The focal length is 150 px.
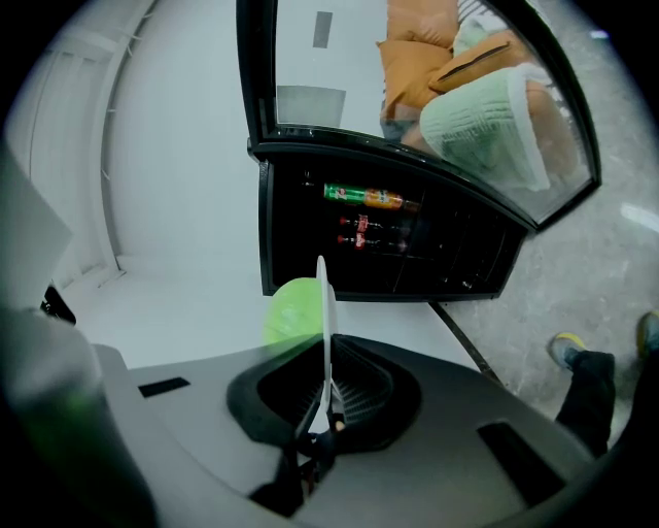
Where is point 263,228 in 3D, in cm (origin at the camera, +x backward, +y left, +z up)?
(-35.2, 16.3, 8.1)

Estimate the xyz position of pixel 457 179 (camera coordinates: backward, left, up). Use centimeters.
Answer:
(-26.8, -28.6, 18.5)

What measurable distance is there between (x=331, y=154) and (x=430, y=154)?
210 mm

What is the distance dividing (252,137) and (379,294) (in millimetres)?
473

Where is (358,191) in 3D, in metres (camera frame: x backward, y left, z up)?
(-0.389, -0.075, 0.188)

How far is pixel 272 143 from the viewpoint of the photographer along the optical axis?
0.232 m

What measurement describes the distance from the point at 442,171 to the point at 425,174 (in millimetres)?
44

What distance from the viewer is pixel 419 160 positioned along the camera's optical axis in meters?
0.252

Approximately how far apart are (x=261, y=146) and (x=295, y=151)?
0.065m

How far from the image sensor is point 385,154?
24.9 cm

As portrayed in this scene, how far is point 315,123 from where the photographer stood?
0.228 m

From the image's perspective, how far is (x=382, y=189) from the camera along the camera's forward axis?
388 mm

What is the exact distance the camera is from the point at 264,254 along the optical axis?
0.377m

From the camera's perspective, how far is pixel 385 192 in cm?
38.9

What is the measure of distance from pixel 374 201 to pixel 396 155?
16.0 cm

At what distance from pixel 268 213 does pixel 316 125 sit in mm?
213

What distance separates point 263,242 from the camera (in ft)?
1.204

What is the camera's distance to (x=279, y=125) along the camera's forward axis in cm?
22.1
